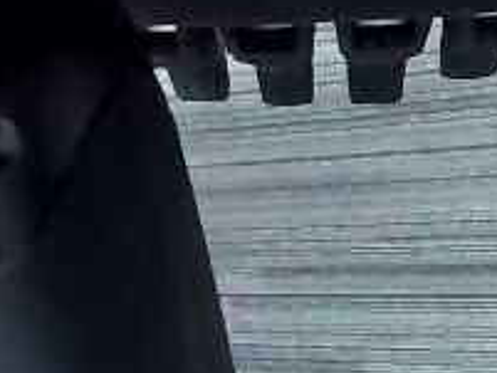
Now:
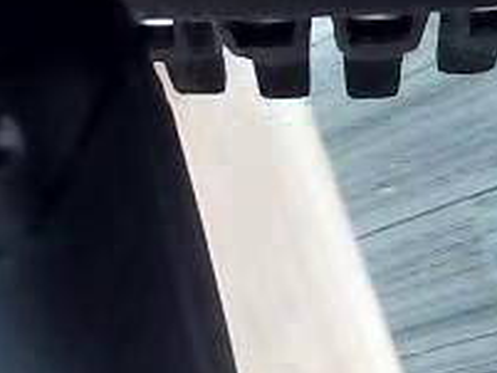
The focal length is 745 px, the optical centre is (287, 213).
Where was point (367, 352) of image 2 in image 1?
out of view
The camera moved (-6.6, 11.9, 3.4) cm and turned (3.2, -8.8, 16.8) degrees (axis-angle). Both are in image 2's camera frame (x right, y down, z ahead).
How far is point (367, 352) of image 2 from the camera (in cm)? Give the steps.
In image 1: out of view, so can't triangulate
Estimated depth ~ 61.8 cm
